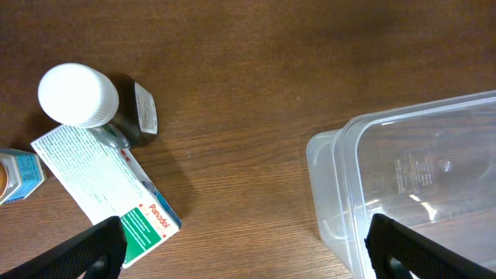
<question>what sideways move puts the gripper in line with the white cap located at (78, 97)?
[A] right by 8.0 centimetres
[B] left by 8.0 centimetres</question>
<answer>[B] left by 8.0 centimetres</answer>
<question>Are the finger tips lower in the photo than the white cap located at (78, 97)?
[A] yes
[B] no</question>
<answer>[A] yes</answer>
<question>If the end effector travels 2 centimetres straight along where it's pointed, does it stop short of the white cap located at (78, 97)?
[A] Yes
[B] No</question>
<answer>[A] Yes</answer>
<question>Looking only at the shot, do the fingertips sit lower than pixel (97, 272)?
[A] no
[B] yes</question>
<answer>[A] no</answer>
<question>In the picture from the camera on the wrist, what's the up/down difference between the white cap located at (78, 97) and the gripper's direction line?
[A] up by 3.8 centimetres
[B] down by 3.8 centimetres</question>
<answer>[A] up by 3.8 centimetres</answer>
